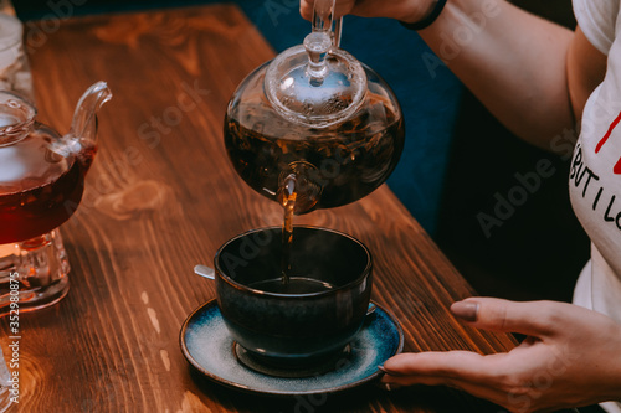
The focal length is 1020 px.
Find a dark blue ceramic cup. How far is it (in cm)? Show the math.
Pixel: (294, 303)
Endpoints: (216, 294), (370, 290)
Apparent size = sqrt((370 - 216)^2 + (294 - 290)^2) = 154 px
Physical size ≈ 10.4 cm
Depth = focal length * physical size / apparent size = 1020 * 10.4 / 154 = 68.9 cm
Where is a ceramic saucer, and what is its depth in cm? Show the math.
Pixel: (232, 373)
Endpoints: (183, 351), (399, 351)
Apparent size = 399 - 183 = 216 px
Physical size ≈ 15.5 cm
Depth = focal length * physical size / apparent size = 1020 * 15.5 / 216 = 73.2 cm
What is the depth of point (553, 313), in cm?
73.5
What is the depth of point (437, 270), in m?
0.870
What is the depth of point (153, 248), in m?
0.891
